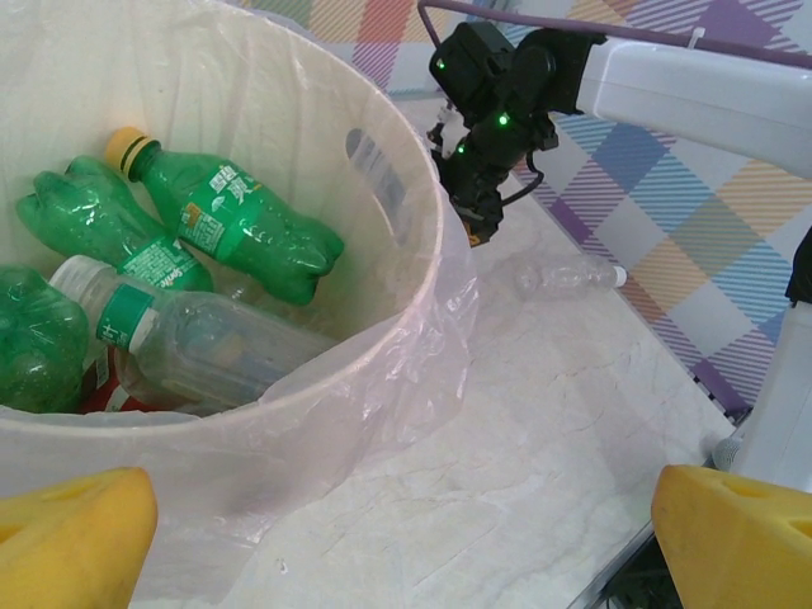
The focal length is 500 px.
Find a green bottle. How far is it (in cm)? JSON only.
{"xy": [209, 202], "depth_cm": 30.8}
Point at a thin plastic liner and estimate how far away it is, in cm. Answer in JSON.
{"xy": [209, 76], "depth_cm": 31.4}
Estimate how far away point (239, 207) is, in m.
0.313
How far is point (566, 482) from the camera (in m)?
0.528
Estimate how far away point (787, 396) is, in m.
0.358
